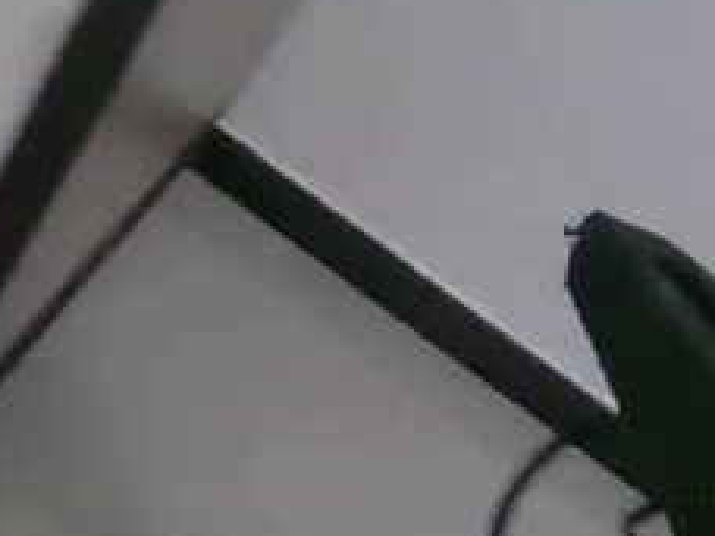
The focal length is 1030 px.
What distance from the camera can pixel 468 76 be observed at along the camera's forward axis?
4.077 ft

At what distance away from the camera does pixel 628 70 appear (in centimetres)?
132.1

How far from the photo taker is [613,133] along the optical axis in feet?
4.475

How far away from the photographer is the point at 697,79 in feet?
4.322

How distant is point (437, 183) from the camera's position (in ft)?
4.193

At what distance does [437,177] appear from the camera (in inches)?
50.28
